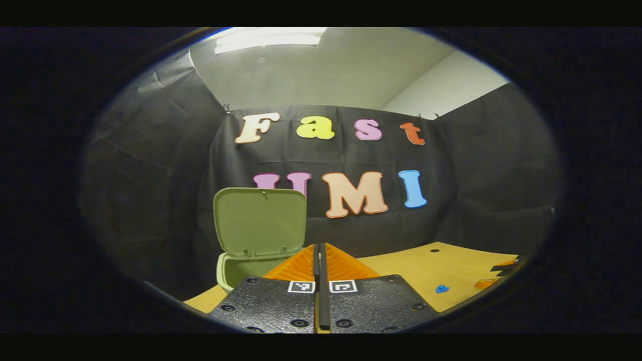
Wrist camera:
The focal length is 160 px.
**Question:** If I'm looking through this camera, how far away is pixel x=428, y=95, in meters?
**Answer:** It's about 1.430 m away.

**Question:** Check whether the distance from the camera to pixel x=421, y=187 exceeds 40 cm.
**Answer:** yes

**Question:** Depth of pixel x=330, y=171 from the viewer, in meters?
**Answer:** Approximately 0.866 m.

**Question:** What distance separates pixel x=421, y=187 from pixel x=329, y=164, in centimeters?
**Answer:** ~58.9 cm

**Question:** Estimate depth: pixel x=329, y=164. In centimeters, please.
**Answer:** Maybe 88.7 cm.

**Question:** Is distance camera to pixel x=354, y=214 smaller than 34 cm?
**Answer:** no

